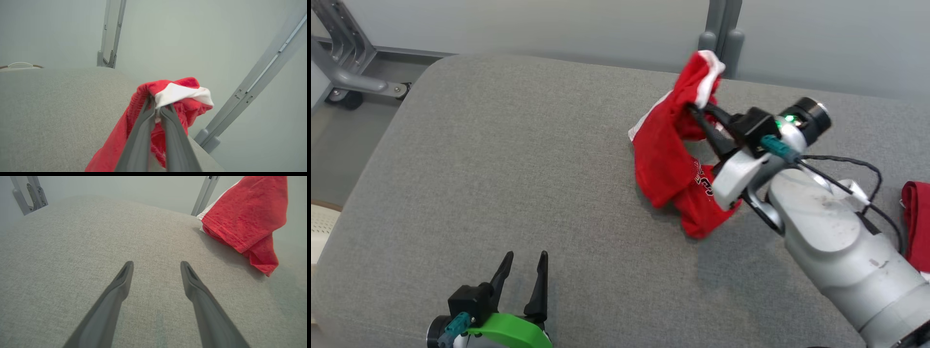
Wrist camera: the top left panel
> Estimate the distance from the camera to the garment seen at (172, 95).
[A] 9.5 centimeters
[B] 15.6 centimeters
[A] 9.5 centimeters
> Distance from camera to pixel (106, 132): does it exceed 68 centimeters?
[A] Yes
[B] No
[B] No
> Could you estimate how far pixel (264, 116) is from the camera?
[A] 44.9 centimeters
[B] 15.7 centimeters
[C] 26.6 centimeters
[A] 44.9 centimeters
> Judging from the image, how far is the garment seen at (172, 95) from pixel (257, 87)?
[A] 12.5 centimeters
[B] 25.7 centimeters
[C] 52.9 centimeters
[C] 52.9 centimeters
> Which one is deeper in the image, pixel (63, 78) or pixel (167, 113)?
[A] pixel (63, 78)
[B] pixel (167, 113)
[A] pixel (63, 78)
> What's the depth of pixel (184, 40) in this frame?
[A] 63.0 centimeters
[B] 42.6 centimeters
[A] 63.0 centimeters
